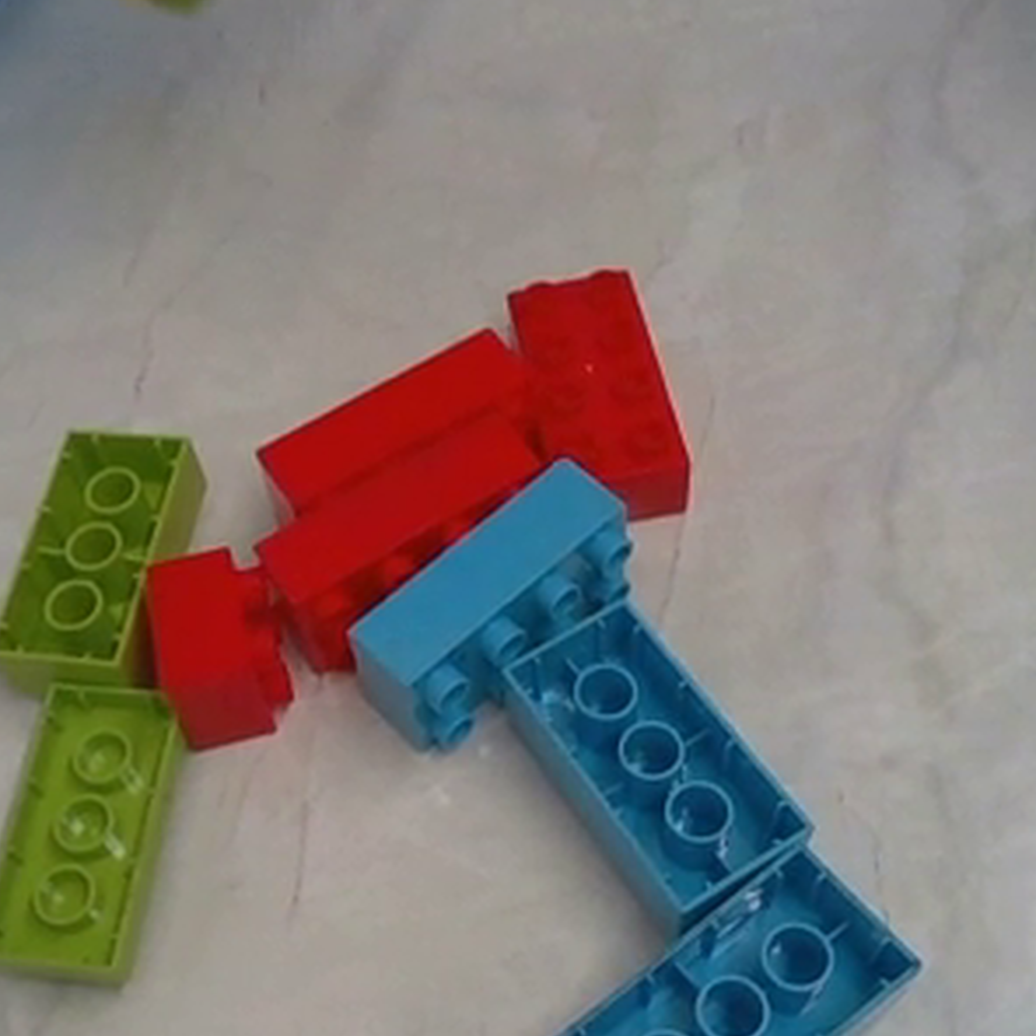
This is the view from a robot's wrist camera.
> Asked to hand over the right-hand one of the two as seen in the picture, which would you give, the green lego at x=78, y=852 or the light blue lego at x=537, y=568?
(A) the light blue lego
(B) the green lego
(A) the light blue lego
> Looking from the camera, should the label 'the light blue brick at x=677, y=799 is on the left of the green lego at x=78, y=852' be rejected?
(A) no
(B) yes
(B) yes
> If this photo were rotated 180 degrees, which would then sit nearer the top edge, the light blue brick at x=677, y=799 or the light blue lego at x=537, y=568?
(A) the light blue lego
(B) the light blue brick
(B) the light blue brick
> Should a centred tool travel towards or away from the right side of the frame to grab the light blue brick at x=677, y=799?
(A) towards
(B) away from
(A) towards
